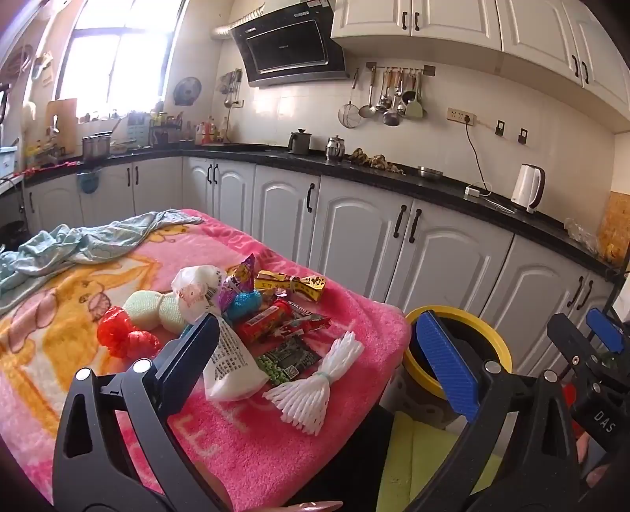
I need to know: is the white printed bag at column 232, row 362 nearer the camera than the yellow-rimmed bin at column 499, row 346 is?
a) No
b) Yes

b

which one is more distant the purple wrapper at column 236, row 284 or the red plastic bag at column 121, row 334
a) the red plastic bag
b) the purple wrapper

b

Find the distance between the red plastic bag at column 121, row 334 and the white printed bag at column 232, row 362.
a) 9 cm
b) 24 cm
c) 14 cm

c

Which of these is closer to the viewer: the yellow wrapper at column 291, row 285 or the green pea packet at column 288, row 362?
a) the green pea packet
b) the yellow wrapper

a

Please compute the straight-line distance between the pink blanket at column 252, row 452 and the surface at column 200, row 233.
a) 26 cm
b) 81 cm
c) 38 cm
d) 56 cm

d

does the surface at column 335, row 172 sit closer to the lens than the pink blanket at column 252, row 452 does
a) Yes
b) No

b

Compare the depth of the surface at column 156, row 74 and the pale foam sleeve at column 153, row 311; which is closer to the camera?
a) the pale foam sleeve at column 153, row 311
b) the surface at column 156, row 74

a

